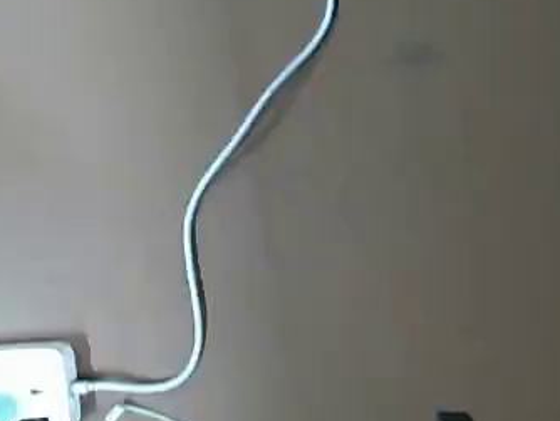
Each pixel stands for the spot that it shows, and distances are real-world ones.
Straight-line distance, point [41, 205] to point [379, 389]: 37.8 cm.
The picture puts point [379, 389] at a depth of 63.0 cm.
The depth at point [250, 381] is 64.0 cm.
In the real scene, point [438, 374] and point [352, 62] are separated by 30.8 cm, point to point.
Point [352, 62] is at a depth of 60.8 cm.
The range from the camera to point [79, 337] is 65.1 cm.
The depth of point [438, 374] is 62.4 cm.
